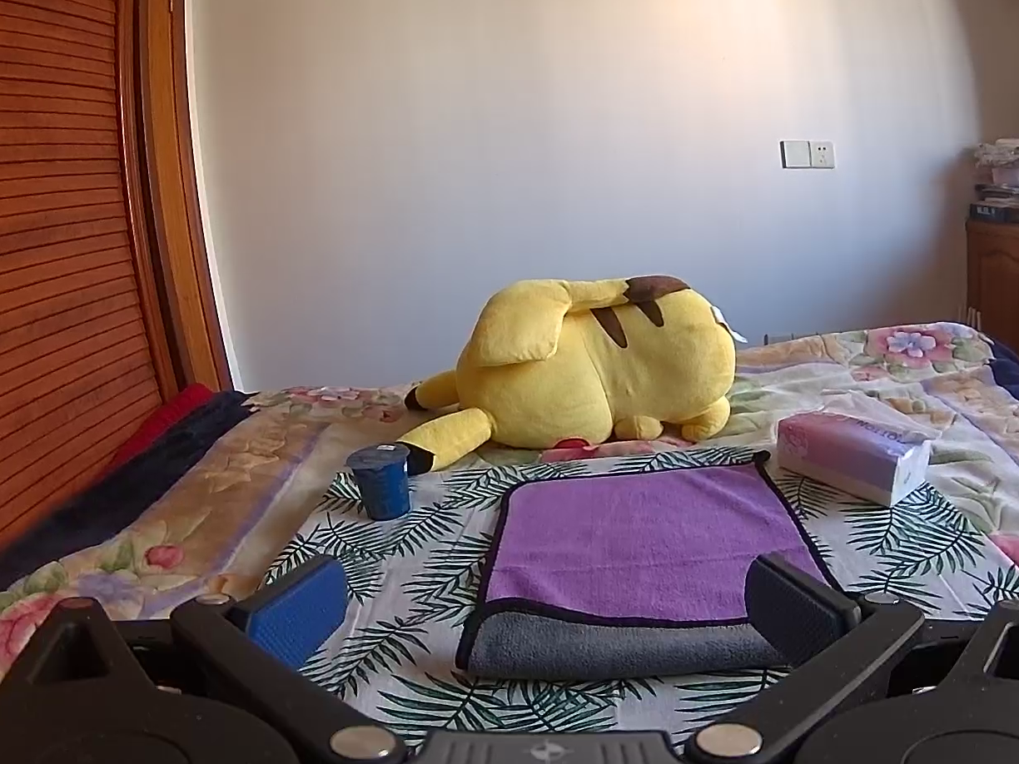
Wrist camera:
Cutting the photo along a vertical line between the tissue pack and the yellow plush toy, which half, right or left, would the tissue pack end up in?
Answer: right
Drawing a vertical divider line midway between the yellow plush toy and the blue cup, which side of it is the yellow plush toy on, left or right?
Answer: right
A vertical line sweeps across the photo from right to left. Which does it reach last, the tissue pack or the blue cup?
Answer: the blue cup
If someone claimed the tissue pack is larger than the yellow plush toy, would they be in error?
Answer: yes
